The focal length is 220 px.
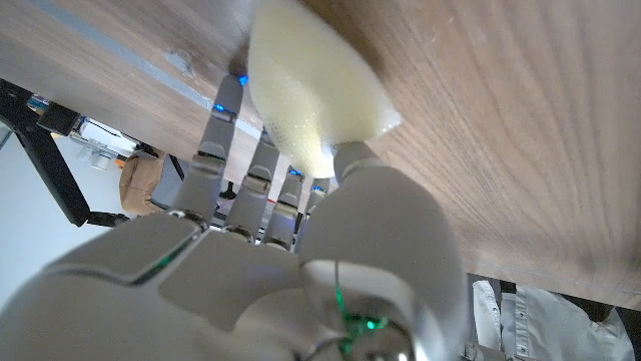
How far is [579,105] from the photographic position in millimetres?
74
